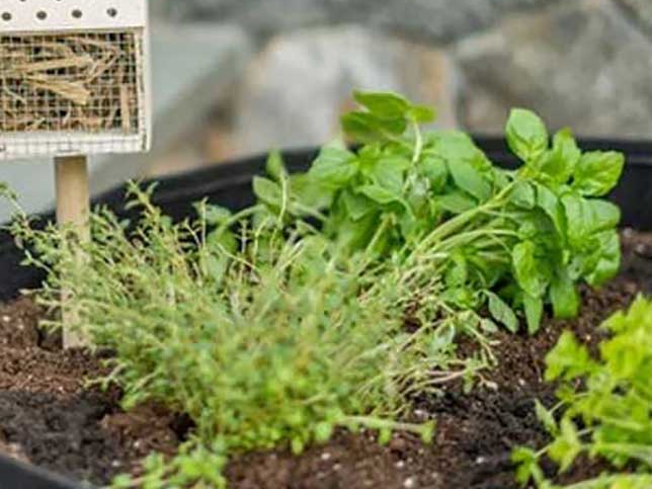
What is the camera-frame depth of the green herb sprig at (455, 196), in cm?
123.4
